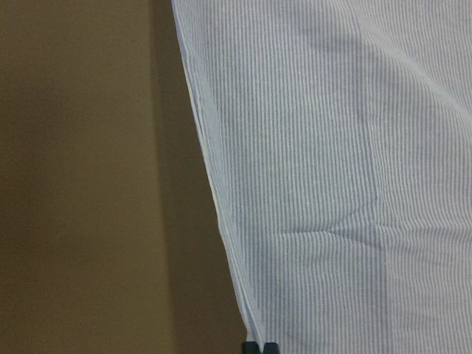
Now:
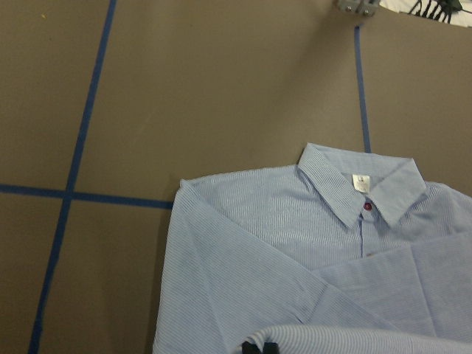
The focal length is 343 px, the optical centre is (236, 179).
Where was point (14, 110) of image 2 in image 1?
out of view
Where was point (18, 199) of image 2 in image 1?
out of view
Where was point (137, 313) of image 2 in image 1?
out of view
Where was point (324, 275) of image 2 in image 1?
out of view
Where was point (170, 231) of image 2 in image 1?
out of view
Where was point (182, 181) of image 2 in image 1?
out of view
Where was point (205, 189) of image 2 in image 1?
out of view
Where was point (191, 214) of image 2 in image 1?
out of view
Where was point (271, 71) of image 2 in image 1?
out of view
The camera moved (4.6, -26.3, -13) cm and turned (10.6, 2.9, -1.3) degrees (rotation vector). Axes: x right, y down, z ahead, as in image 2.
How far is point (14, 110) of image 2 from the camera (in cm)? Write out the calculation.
In image 1: out of view, so can't triangulate
Depth ≈ 43.3 cm
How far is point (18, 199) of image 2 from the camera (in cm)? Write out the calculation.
In image 1: out of view, so can't triangulate
Depth ≈ 39.9 cm
